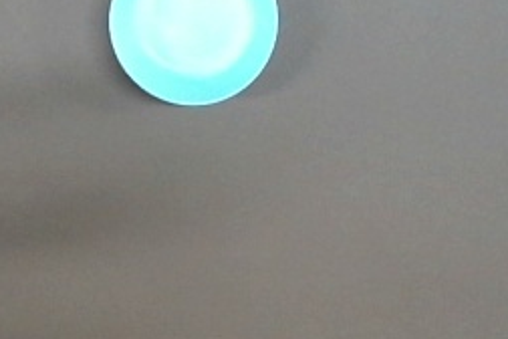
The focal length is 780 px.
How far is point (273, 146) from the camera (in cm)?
61.8
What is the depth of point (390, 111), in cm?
60.9
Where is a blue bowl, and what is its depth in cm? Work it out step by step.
Position in the image: (194, 5)
Edge pixels: (109, 20), (277, 20)
Size in pixels = 277 - 109 = 168 px
Physical size ≈ 12.2 cm
Distance from the camera = focal length × physical size / size in pixels = 780 × 12.2 / 168 = 56.6 cm
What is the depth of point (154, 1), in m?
0.587
